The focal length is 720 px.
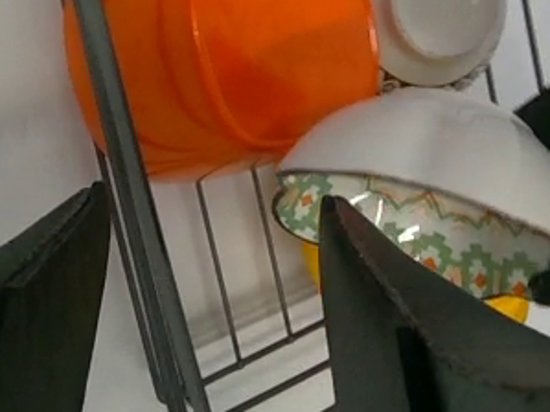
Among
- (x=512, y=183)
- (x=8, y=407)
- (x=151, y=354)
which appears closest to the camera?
(x=8, y=407)

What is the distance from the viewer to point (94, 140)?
1.013ft

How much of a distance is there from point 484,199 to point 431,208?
19mm

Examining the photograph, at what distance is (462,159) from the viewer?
0.596 feet

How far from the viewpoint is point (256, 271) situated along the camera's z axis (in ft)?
1.216

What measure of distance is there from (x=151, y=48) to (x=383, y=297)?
173 millimetres

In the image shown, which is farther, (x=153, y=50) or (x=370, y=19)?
(x=370, y=19)

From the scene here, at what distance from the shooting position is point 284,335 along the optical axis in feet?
1.257

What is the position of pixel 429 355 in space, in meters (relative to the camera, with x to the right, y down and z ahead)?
(0.015, 0.014, 0.073)

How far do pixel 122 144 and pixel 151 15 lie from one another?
59 millimetres

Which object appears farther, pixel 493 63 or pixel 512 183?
pixel 493 63

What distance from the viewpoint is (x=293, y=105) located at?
0.254 m

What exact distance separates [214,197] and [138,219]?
0.463 feet

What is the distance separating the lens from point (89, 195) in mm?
139

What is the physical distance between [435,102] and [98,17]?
9.8cm

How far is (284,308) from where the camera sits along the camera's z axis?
0.380m

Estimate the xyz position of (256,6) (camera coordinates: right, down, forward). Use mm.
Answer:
(-6, -69, 242)

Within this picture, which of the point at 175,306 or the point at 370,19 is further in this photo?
the point at 370,19

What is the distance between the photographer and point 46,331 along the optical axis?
102 millimetres

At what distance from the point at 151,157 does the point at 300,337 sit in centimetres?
15.1

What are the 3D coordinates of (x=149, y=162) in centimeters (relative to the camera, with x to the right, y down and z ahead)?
(-4.9, -1.7, 28.2)

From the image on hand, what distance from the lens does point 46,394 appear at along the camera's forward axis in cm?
10.4

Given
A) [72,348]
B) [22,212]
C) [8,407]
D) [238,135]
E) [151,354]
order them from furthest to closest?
[151,354]
[22,212]
[238,135]
[72,348]
[8,407]
